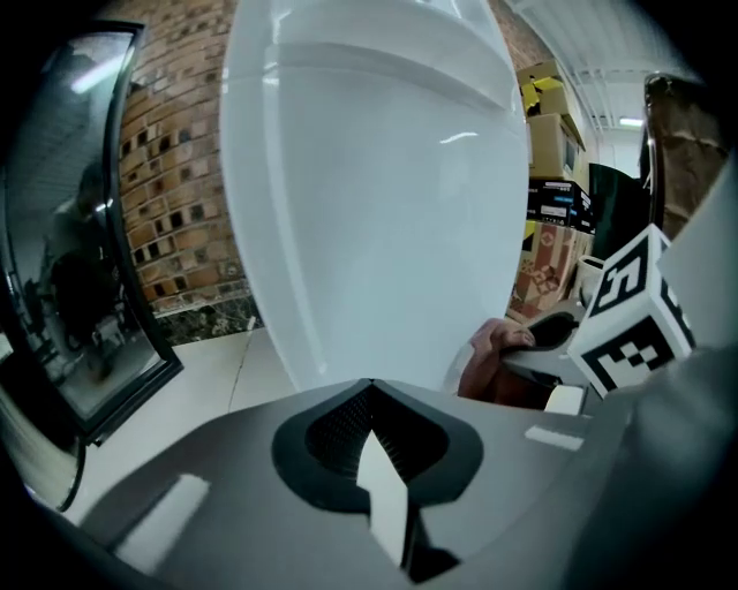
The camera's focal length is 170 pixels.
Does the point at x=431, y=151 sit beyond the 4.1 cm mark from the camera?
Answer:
yes
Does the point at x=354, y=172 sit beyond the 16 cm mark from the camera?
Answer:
no
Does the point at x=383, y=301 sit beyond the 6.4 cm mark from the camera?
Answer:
yes
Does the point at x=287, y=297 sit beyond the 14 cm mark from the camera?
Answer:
no
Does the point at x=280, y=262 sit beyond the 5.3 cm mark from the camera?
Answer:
yes
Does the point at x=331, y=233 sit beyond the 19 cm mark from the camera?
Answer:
no
